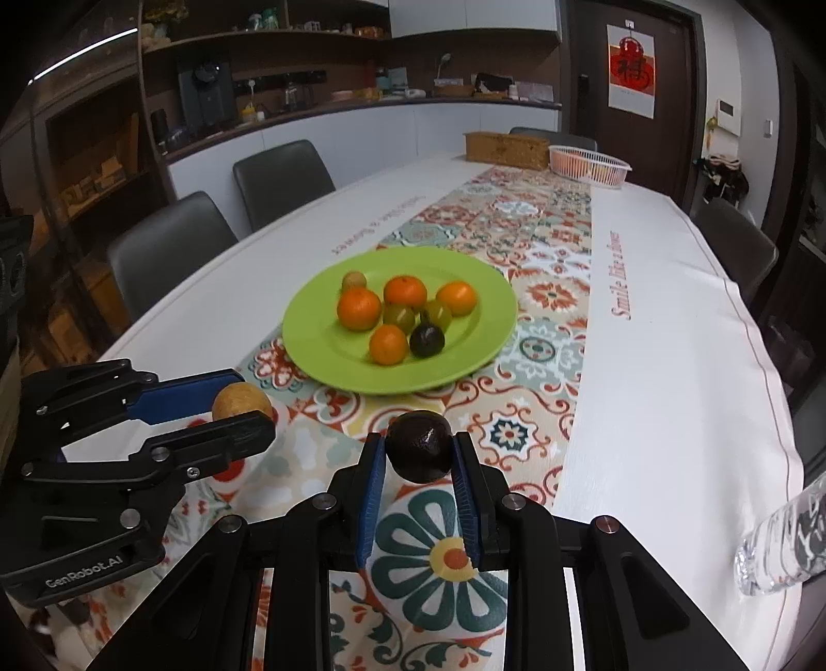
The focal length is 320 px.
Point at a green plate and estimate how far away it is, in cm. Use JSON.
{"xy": [334, 355], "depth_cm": 26.0}
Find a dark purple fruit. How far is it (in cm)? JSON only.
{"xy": [419, 438], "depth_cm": 11.4}
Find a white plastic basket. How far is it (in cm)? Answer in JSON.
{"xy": [577, 164], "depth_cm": 68.2}
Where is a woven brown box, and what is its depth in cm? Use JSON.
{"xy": [486, 147], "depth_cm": 81.9}
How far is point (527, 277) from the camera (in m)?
0.347
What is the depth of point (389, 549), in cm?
15.8
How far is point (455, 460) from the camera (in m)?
0.108
